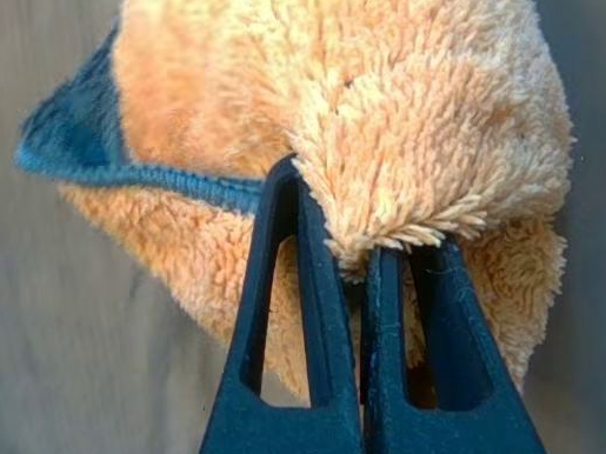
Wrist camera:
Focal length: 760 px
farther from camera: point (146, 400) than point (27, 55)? yes
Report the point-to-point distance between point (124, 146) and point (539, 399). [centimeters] That's roughly 11.1 cm.
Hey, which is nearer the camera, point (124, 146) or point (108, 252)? That's point (124, 146).
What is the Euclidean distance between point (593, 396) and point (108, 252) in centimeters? That's roughly 14.5 cm.
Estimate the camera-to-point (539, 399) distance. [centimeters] Around 18.0 cm.
